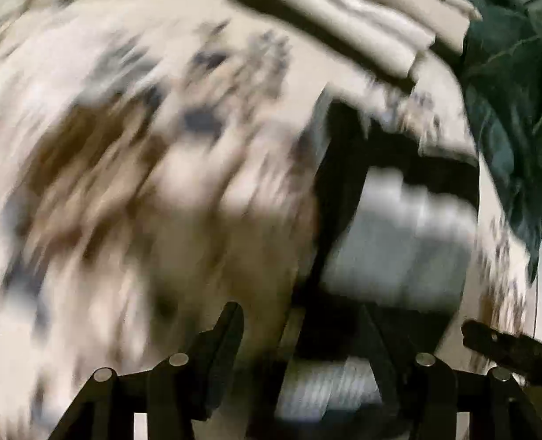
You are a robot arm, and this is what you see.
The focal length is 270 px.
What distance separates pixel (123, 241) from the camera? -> From where the picture was taken, pixel (123, 241) is about 17.2 centimetres away.
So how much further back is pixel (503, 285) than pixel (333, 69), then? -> Pixel (503, 285) is farther from the camera than pixel (333, 69) by 4.9 centimetres.
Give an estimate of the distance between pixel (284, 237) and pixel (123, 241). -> A straight line from pixel (284, 237) to pixel (123, 241) would be 12.7 centimetres long.
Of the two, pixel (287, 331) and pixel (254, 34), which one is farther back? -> Between pixel (287, 331) and pixel (254, 34), the object deeper in the scene is pixel (254, 34).
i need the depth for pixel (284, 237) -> By my estimate, pixel (284, 237) is 22.1 centimetres from the camera.
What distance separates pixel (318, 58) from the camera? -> Pixel (318, 58) has a depth from the camera of 30.1 centimetres.
